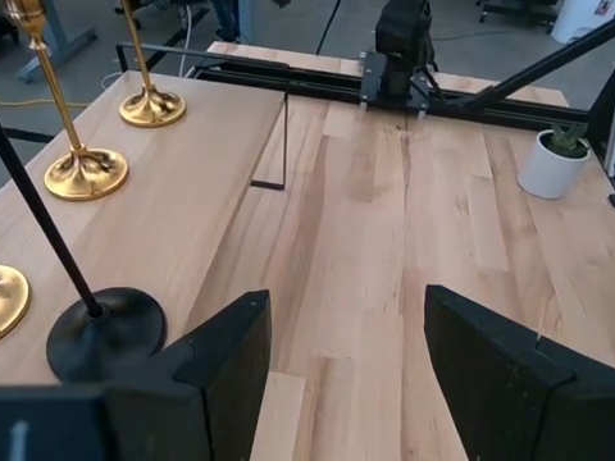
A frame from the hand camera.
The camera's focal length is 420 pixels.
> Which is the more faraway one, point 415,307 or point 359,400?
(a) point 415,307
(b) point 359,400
(a) point 415,307
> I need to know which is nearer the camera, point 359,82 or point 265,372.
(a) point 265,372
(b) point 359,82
(a) point 265,372
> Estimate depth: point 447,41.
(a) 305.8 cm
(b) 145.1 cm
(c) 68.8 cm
(a) 305.8 cm
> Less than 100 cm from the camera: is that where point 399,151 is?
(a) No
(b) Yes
(b) Yes
